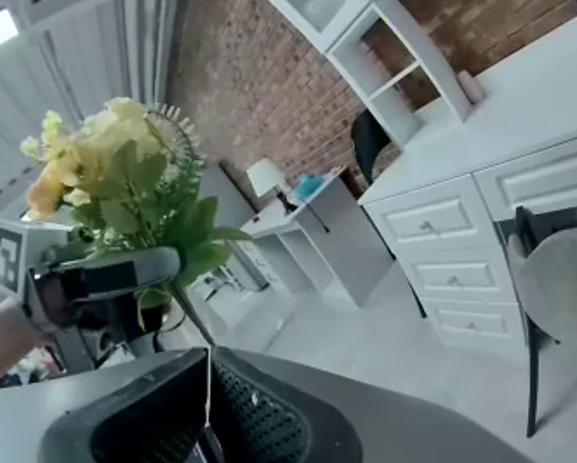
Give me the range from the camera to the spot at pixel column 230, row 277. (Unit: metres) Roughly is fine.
3.1 m
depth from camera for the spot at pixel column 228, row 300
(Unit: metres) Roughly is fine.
3.1 m
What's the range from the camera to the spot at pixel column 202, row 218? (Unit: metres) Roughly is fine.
0.2 m
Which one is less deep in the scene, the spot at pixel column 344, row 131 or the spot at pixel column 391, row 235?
The spot at pixel column 391, row 235
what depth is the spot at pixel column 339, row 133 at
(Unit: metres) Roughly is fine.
1.6 m
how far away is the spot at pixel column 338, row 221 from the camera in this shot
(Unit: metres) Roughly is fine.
1.6 m
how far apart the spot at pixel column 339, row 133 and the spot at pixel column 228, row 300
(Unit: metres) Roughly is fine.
2.3 m
